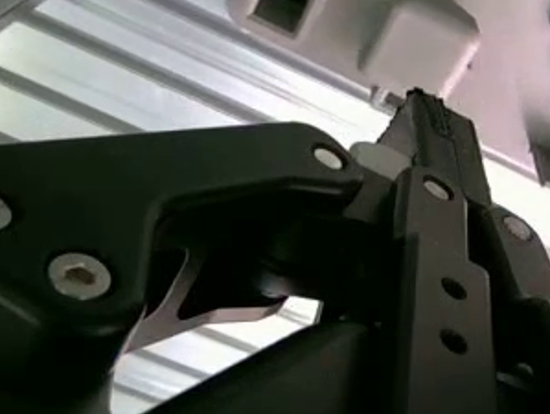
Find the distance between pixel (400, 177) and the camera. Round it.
The depth of pixel (400, 177) is 12 centimeters.

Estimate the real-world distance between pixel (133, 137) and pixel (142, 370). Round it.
Straight-line distance, pixel (133, 137) to pixel (142, 370): 43 centimeters.

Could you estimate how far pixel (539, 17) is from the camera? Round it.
Looking through the camera, pixel (539, 17) is about 33 centimeters away.

